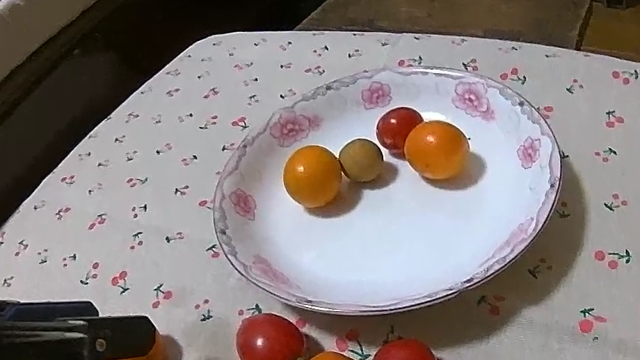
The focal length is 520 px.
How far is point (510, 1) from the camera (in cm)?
45.9
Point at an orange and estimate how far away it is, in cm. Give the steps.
Position in the image: (435, 150)
Edge pixels: (406, 139), (465, 160)
Apparent size = √((465 - 406)² + (160 - 139)²) = 63 px
Actual size ≈ 3.5 cm
Distance from the camera = focal length · actual size / apparent size = 520 · 3.5 / 63 = 28.9 cm
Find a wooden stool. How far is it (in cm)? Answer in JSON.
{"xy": [492, 9], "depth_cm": 45.3}
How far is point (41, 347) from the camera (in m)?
0.142
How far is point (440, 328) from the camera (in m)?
0.243
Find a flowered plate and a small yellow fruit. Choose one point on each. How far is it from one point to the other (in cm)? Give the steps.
Flowered plate: pixel (400, 241), depth ≈ 27.3 cm
Small yellow fruit: pixel (361, 159), depth ≈ 29.0 cm
Gap in the image plane ≈ 5.1 cm
Depth gap = 29.0 - 27.3 = 1.7 cm
Straight-line distance = √(gap in the image plane² + depth gap²) = √(5.1² + 1.7²) = 5.4 cm
